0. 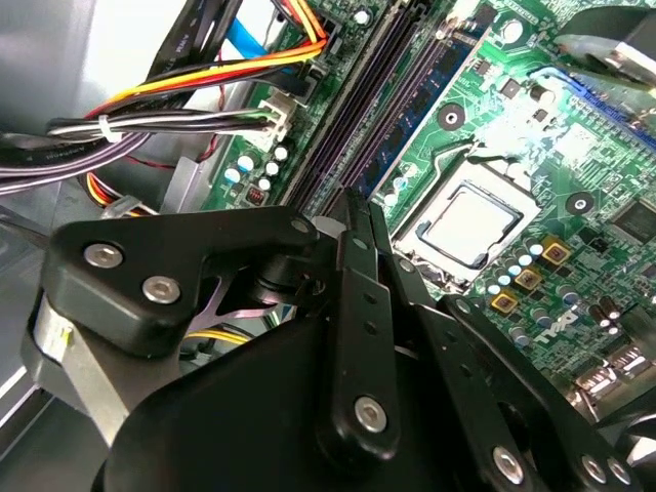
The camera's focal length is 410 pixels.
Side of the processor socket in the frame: right.
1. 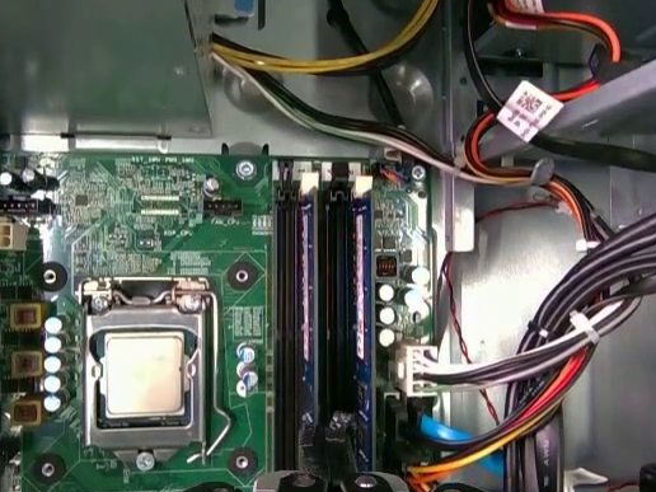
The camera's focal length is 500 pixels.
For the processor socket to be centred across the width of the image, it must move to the right.
